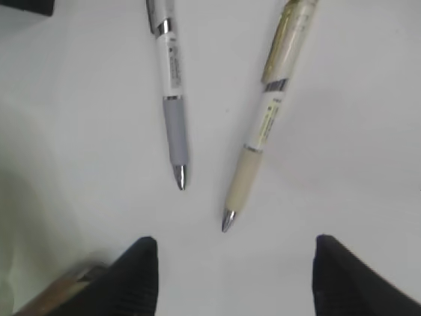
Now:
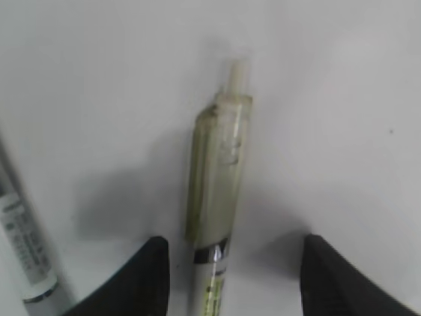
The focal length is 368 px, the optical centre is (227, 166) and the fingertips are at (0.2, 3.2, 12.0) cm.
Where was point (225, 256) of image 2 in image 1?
[282, 91]
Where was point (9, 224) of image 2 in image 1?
[170, 48]
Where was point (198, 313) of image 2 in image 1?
[258, 123]
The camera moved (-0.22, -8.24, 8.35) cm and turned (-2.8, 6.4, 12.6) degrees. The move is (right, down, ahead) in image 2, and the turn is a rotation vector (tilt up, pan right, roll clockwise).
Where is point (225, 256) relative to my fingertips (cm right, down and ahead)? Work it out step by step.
Same point in image 1: (282, 91)
Lens distortion: small
With the camera's turn undone = (282, 91) rotated by (2.8, -6.4, -12.6) degrees = (222, 67)
Shift in y = 67 - 256 = -189 px
Pixels from centre = 67 - 166 = -99 px
Depth = (focal length · move down - pixels from centre · move ahead) / shift = (368 · (-8.24) - (-99) · 8.35) / (-189) = (-3032.32 - (-826.65)) / (-189) = -2205.67 / (-189) = 11.7 cm
Right of the camera = (x - centre x) · depth / focal length = (225 - 227) · 11.7 / 368 = -0.1 cm
Down from the camera = (y - centre y) · depth / focal length = (256 - 166) · 11.7 / 368 = 2.9 cm
From the fingertips = (right, down, depth) - fingertips = (-0.1, 2.9, 11.7) - (0.2, 3.2, 12.0) = (-0.3, -0.3, -0.3) cm
If I closed now, would that point be between the fingertips? yes
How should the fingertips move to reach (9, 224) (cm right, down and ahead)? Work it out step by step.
Same point in image 1: (170, 48)
Lens distortion: small
With the camera's turn undone = (170, 48) rotated by (2.8, -6.4, -12.6) degrees = (98, 45)
Shift in y = 45 - 224 = -179 px
Pixels from centre = 45 - 166 = -121 px
Depth = (focal length · move down - pixels from centre · move ahead) / shift = (368 · (-8.24) - (-121) · 8.35) / (-179) = (-3032.32 - (-1010.35)) / (-179) = -2021.97 / (-179) = 11.3 cm
Right of the camera = (x - centre x) · depth / focal length = (9 - 227) · 11.3 / 368 = -6.7 cm
Down from the camera = (y - centre y) · depth / focal length = (224 - 166) · 11.3 / 368 = 1.8 cm
From the fingertips = (right, down, depth) - fingertips = (-6.7, 1.8, 11.3) - (0.2, 3.2, 12.0) = (-6.9, -1.4, -0.7) cm
If I closed now, would that point be between the fingertips? no
